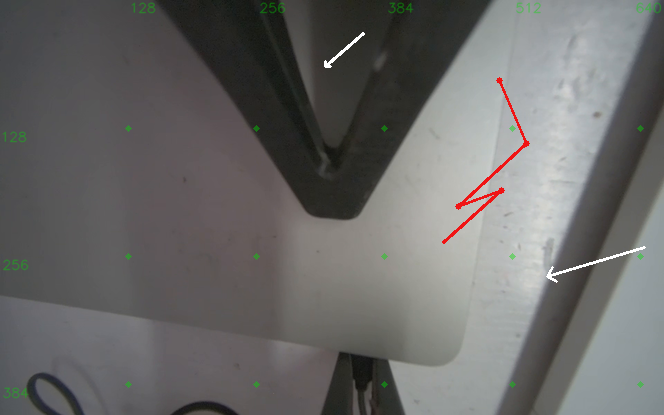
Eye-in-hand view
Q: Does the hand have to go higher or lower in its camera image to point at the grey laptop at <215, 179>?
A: up
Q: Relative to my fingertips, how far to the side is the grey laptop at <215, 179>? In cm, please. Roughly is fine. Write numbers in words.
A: left five centimetres
